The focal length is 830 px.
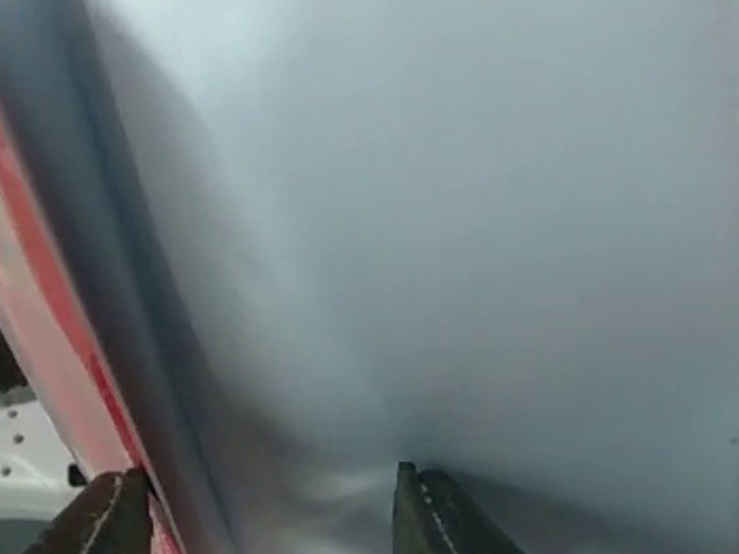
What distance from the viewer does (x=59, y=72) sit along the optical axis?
0.078m

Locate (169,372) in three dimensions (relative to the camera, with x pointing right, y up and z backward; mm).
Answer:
(-26, -12, -106)

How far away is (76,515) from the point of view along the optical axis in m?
0.078

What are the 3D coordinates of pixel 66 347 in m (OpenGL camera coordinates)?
(-0.036, -0.008, -0.096)

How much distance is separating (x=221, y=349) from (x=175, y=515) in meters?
0.029

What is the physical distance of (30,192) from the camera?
3.26 inches

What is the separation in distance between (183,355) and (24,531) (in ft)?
2.171

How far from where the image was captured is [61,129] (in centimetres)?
8.0

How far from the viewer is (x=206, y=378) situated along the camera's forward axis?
10.6 centimetres

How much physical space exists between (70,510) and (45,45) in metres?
0.045

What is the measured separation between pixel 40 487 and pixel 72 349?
37.1 cm

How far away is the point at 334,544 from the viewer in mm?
115

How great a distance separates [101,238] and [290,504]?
0.155 ft

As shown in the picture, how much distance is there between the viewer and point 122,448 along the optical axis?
106 mm

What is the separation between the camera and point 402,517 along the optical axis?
91mm

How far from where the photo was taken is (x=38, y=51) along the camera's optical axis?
0.247 ft

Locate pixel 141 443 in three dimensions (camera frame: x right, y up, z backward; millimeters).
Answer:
(-29, -21, -105)
